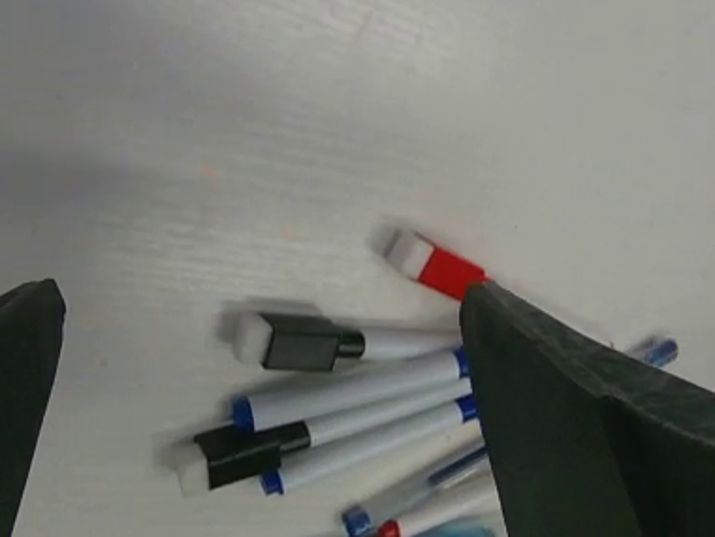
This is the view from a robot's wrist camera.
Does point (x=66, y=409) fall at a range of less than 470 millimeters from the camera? yes
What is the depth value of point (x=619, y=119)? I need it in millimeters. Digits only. 251
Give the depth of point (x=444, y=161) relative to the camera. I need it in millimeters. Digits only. 223
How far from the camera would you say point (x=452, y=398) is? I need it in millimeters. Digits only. 252
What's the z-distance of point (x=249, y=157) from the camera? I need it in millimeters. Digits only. 192
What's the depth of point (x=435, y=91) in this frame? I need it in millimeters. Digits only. 212
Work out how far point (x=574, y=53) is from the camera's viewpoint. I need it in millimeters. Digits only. 232
